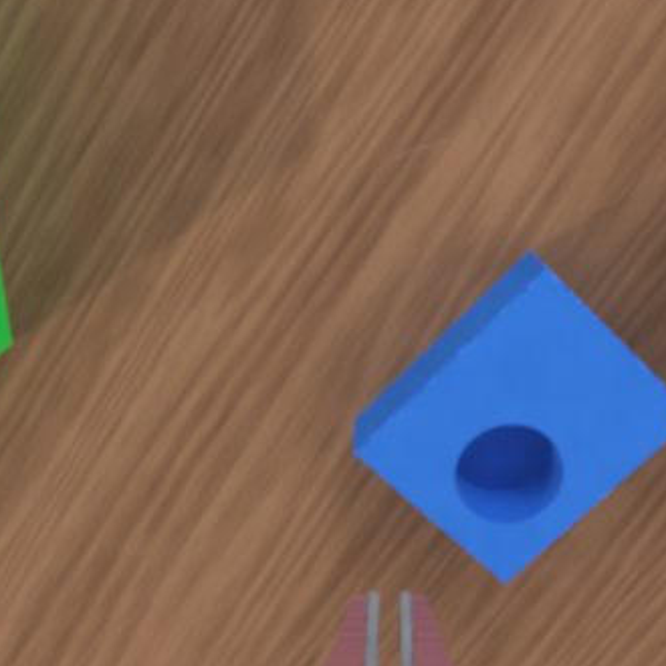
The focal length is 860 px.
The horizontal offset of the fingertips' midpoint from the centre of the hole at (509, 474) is 3.0 cm.
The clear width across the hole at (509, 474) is 2.6 cm.
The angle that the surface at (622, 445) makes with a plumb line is 90°.
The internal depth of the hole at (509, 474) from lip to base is 1.6 cm.
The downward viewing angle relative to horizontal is 71°.
